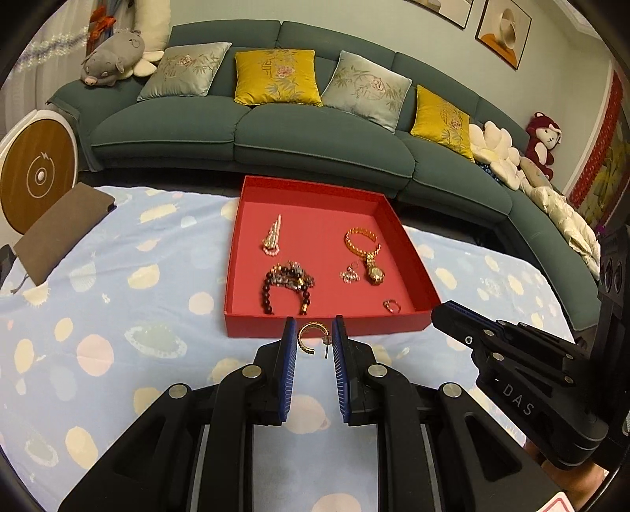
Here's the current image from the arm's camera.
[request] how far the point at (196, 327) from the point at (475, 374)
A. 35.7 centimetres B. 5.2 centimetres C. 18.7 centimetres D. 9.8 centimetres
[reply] A. 35.7 centimetres
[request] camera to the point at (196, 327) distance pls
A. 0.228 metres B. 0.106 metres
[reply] A. 0.228 metres
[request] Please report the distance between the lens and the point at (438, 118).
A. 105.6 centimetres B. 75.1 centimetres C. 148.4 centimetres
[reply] A. 105.6 centimetres
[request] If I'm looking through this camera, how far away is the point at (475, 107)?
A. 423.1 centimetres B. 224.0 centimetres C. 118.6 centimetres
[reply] C. 118.6 centimetres
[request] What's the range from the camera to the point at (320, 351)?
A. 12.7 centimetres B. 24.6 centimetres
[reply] B. 24.6 centimetres
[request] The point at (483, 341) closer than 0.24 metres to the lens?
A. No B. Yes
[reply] B. Yes
